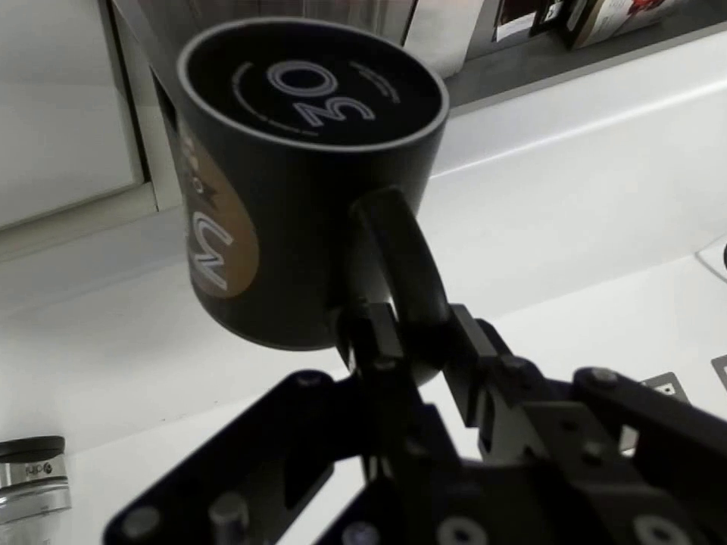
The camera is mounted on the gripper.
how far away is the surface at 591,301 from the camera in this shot 886 mm.
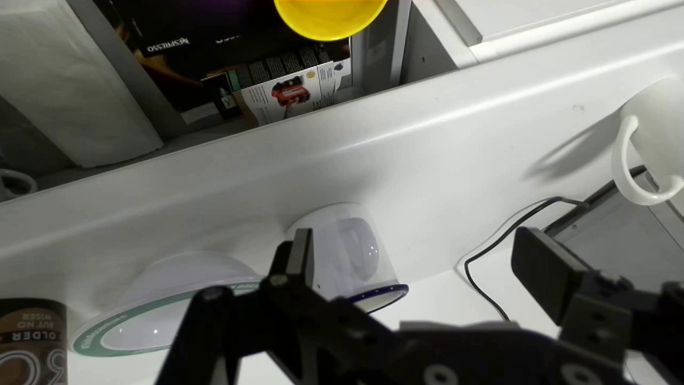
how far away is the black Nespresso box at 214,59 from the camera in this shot 375 mm.
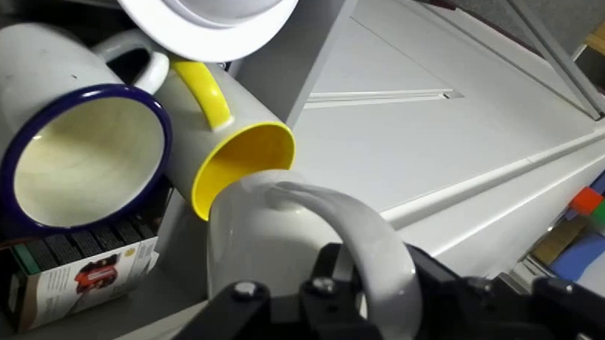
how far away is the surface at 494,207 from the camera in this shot 583 mm.
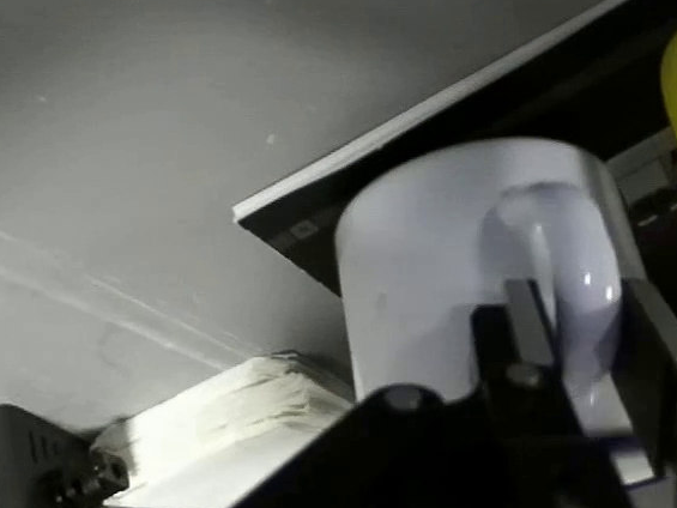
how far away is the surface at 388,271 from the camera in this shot 191 mm.
